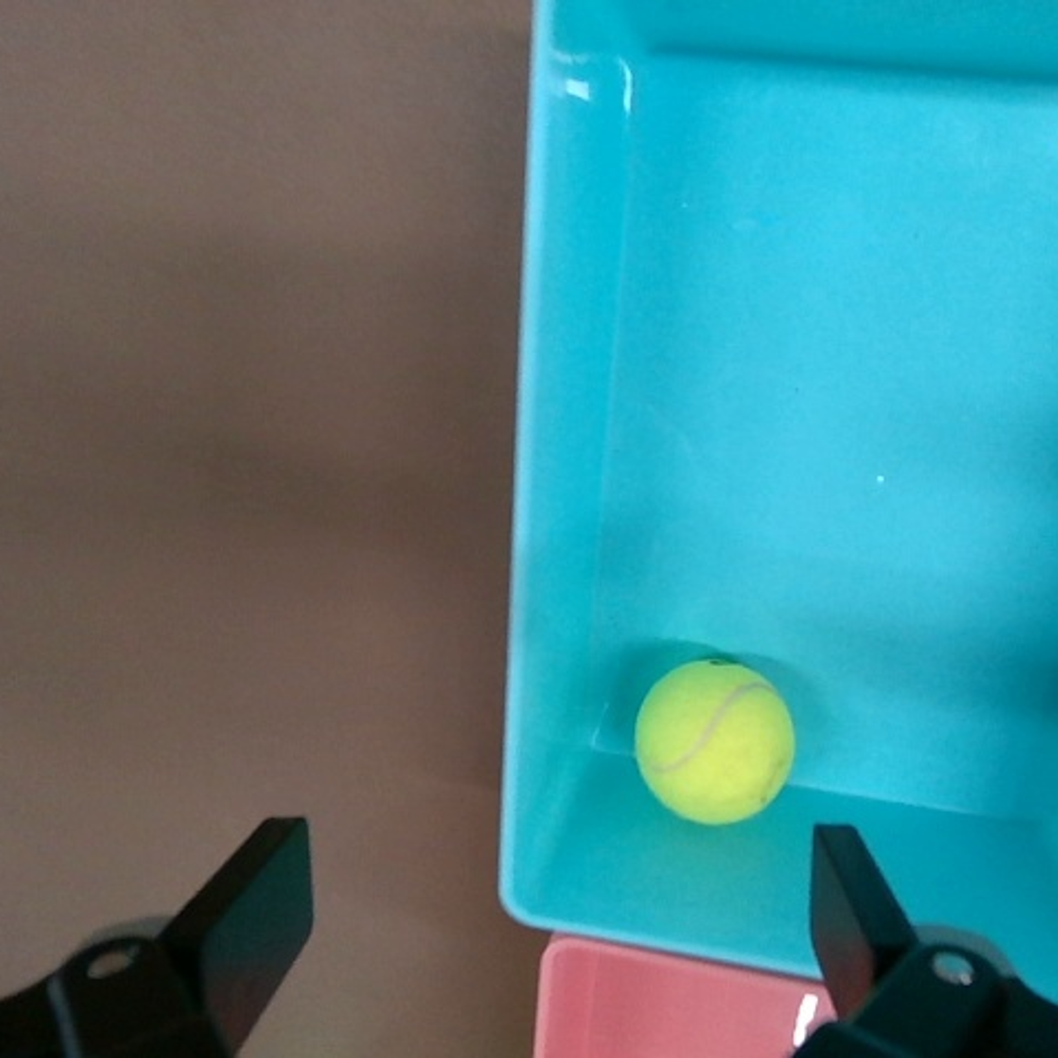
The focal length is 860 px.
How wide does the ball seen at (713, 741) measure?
6.3 centimetres

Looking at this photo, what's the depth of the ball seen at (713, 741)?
32.8 centimetres

